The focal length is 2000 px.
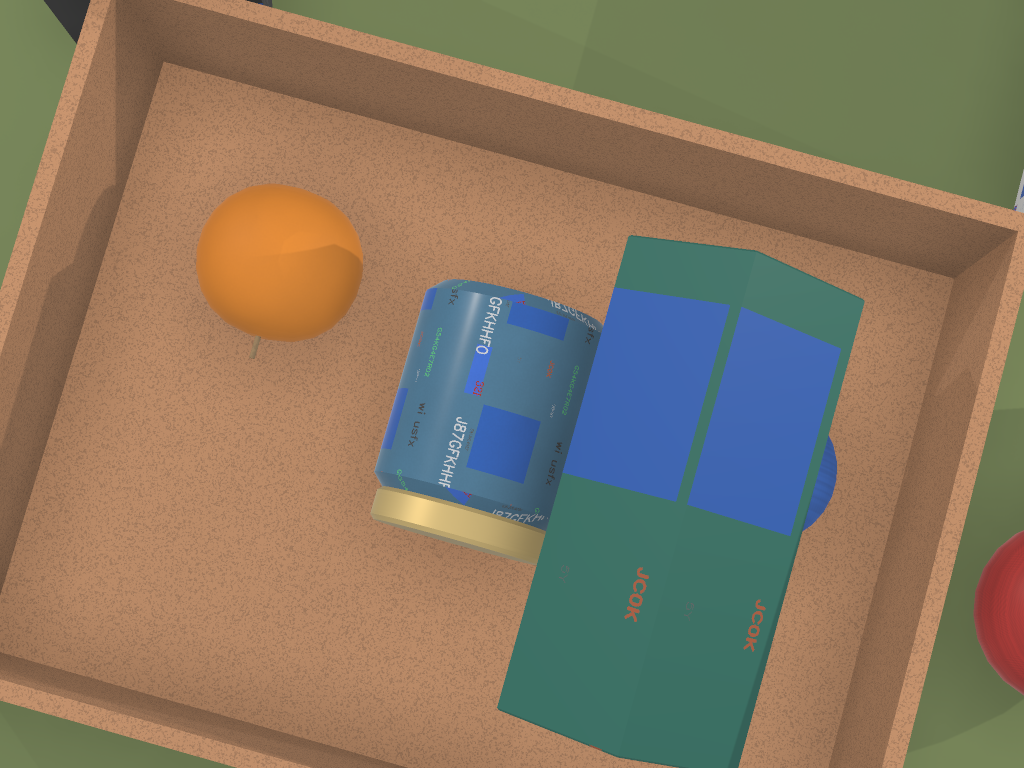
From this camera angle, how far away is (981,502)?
923 mm

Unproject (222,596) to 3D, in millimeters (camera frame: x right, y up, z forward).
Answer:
(-132, -97, 914)

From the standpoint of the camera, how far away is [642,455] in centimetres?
79.5

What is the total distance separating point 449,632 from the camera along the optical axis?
912 millimetres

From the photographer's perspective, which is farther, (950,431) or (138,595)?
(138,595)

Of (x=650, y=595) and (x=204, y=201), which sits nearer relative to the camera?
(x=650, y=595)

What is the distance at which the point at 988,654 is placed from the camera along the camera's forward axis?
0.875 metres

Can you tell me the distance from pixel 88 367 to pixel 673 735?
329mm

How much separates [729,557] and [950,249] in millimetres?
187

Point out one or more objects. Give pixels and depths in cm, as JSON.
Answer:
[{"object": "box", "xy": [681, 504], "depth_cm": 77.4}]

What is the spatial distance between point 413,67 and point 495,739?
30.5 cm

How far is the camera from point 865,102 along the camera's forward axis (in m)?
0.944

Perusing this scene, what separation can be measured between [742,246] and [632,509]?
0.191 meters

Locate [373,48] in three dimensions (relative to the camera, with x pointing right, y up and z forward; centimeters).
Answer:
(-5.7, 13.8, 82.3)

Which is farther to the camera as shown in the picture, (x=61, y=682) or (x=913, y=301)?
(x=913, y=301)

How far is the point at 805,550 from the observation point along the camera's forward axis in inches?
36.11

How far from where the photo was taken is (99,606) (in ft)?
2.996

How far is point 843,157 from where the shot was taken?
0.941 metres
